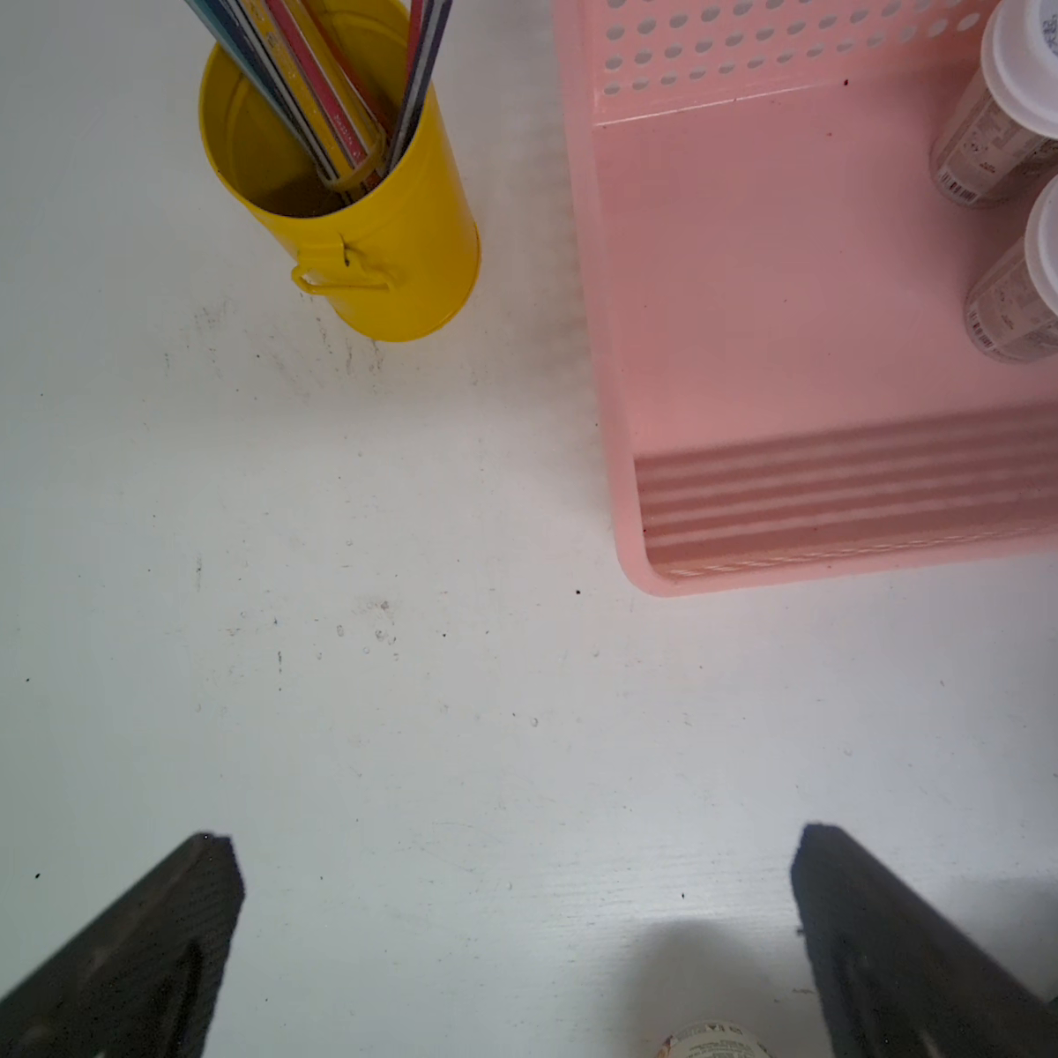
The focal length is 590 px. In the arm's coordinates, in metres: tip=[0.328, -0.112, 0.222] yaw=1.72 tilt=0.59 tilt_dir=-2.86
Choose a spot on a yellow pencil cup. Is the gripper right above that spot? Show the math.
Yellow pencil cup: at (414, 248)
Going straight down, the gripper lands at: (556, 678)
Error right in the picture ≈ -0.057 m
Error up in the picture ≈ 0.178 m
Picture right, in the arm's axes = (cos(yaw), sin(yaw)) = (cos(1.72), sin(1.72)) = (-0.149, 0.989)
Picture up, in the arm's axes = (-sin(yaw), cos(yaw)) = (-0.989, -0.149)
Move = error right × picture right + error up × picture up = -0.057 × (-0.149, 0.989) + 0.178 × (-0.989, -0.149) = (-0.168, -0.083) m
New position = tip + move = (0.328, -0.112) + (-0.168, -0.083) = (0.160, -0.195) m
Distance to move = √((-0.168)² + (-0.083)²) = 0.187 m
Lined up (within 0.02 m)? 0.187 ≥ 0.02, so no
